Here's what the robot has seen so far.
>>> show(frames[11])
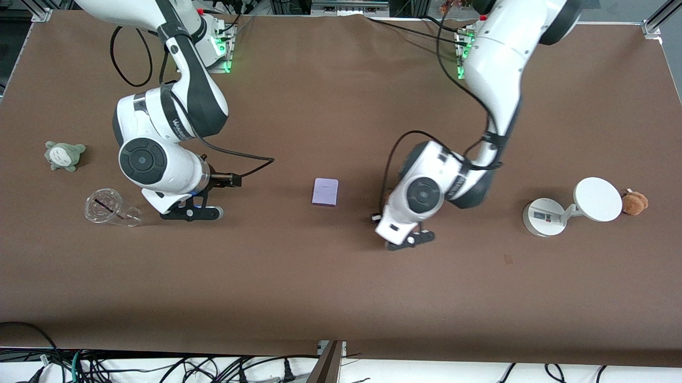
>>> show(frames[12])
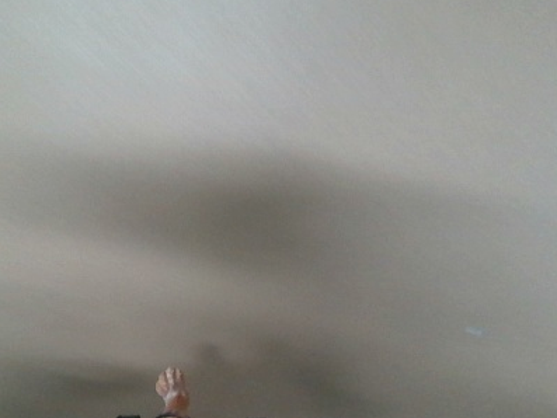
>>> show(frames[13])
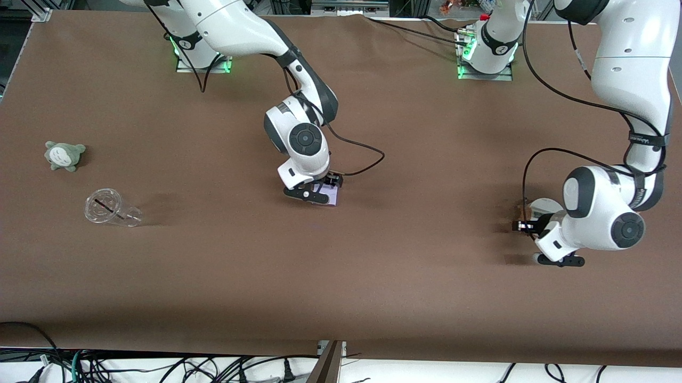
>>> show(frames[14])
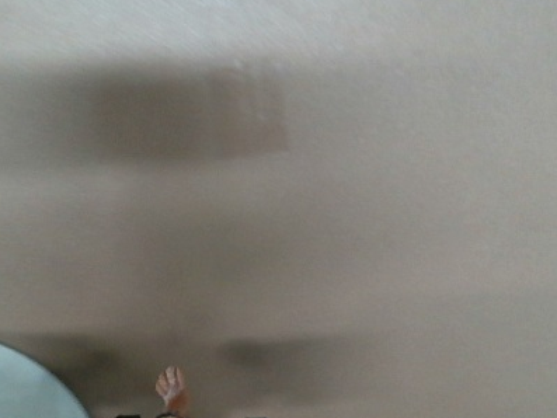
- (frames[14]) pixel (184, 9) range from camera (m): 0.16
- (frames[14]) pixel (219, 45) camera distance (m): 0.17
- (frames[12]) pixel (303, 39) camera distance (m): 0.20
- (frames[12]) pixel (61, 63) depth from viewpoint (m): 0.19
